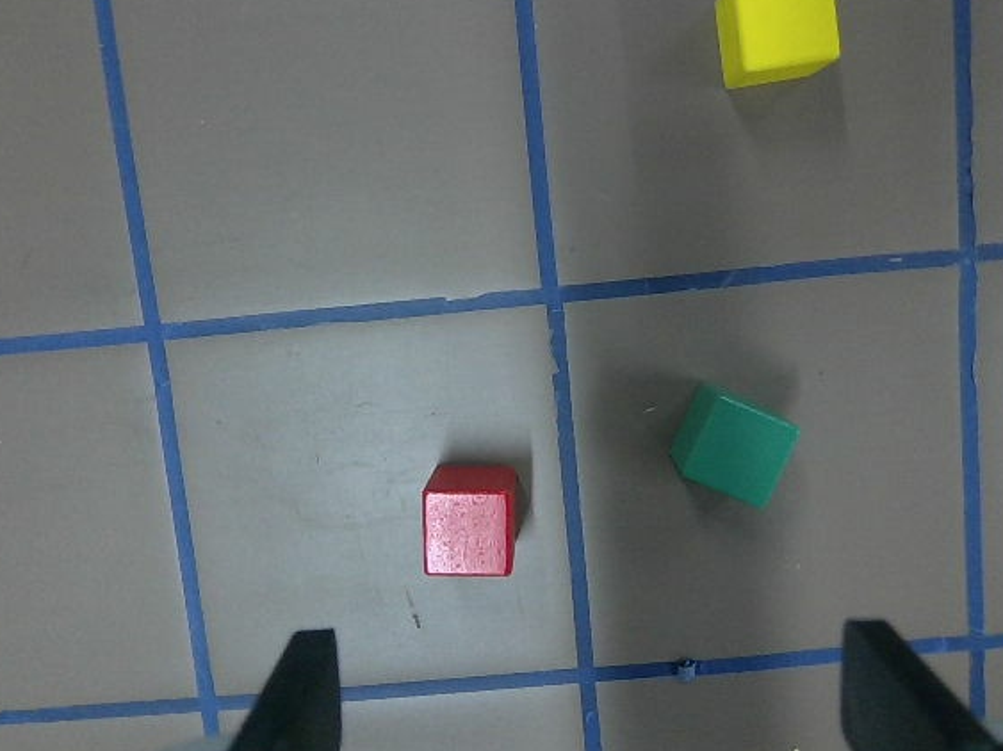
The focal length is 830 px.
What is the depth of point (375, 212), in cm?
48.2
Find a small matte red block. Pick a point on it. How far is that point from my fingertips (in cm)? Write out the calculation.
Where the fingertips would meet: pixel (583, 642), depth ≈ 16.0 cm
Small matte red block: pixel (469, 499), depth ≈ 45.0 cm
Forward = object depth - fingertip depth = 45.0 - 16.0 = 29.0 cm
Right of the fingertips ≈ -4.0 cm
Down from the fingertips ≈ 2.6 cm
Total distance = √(forward² + right² + down²) = √(29.0² + (-4.0)² + 2.6²) = 29.4 cm
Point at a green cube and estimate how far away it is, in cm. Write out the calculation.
Location: (731, 445)
Edges: (713, 489), (752, 405)
Span in pixels = √((752 - 713)² + (489 - 405)²) = 93 px
Real span ≈ 5.0 cm
Distance from the camera = focal length · real span / span in pixels = 830 · 5.0 / 93 = 44.6 cm
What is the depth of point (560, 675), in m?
0.516
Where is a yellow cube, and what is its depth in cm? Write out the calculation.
Location: (777, 27)
Edges: (718, 33), (836, 14)
Span in pixels = √((836 - 718)² + (33 - 14)²) = 120 px
Real span ≈ 6.0 cm
Distance from the camera = focal length · real span / span in pixels = 830 · 6.0 / 120 = 41.5 cm
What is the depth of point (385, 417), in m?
0.498
